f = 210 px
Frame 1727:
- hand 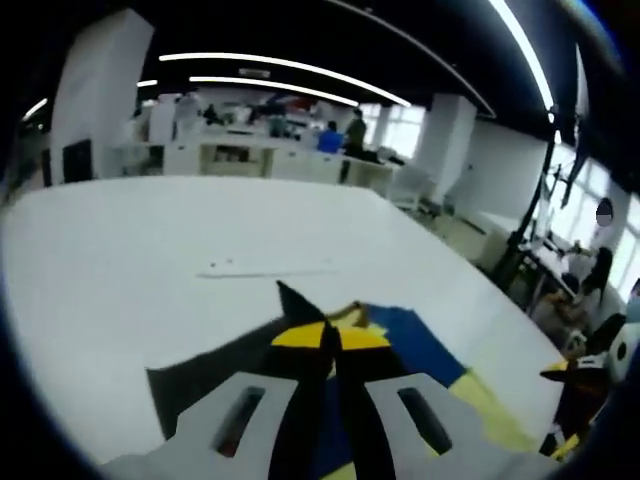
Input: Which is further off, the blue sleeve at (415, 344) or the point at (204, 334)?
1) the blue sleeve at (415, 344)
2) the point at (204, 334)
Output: 1
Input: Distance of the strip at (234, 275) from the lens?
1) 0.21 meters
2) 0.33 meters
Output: 2
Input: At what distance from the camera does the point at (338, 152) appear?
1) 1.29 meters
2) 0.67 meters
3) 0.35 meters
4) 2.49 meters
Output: 4
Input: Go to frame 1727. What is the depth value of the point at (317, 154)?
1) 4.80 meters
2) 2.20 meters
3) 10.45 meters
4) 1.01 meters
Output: 2
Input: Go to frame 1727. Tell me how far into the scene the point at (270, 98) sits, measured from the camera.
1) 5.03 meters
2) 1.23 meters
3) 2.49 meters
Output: 1
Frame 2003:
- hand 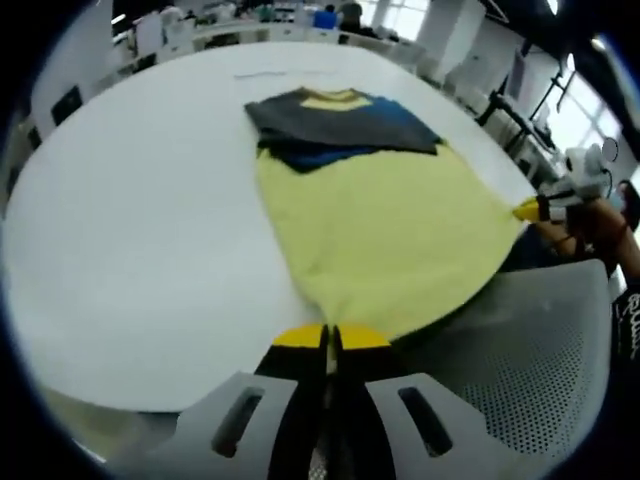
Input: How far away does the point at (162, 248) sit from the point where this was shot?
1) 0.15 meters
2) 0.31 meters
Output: 1
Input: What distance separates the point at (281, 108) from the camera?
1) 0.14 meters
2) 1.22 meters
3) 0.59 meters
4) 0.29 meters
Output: 4
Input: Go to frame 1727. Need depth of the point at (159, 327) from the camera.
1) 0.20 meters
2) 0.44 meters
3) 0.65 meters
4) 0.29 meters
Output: 1
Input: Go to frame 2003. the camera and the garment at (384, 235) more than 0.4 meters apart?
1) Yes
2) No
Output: 2
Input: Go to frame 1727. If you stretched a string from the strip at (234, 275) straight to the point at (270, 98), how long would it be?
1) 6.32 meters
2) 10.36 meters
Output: 1
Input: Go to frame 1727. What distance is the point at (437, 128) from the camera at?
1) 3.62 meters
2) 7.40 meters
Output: 1
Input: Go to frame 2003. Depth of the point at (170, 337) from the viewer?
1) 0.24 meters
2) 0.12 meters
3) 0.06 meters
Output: 2
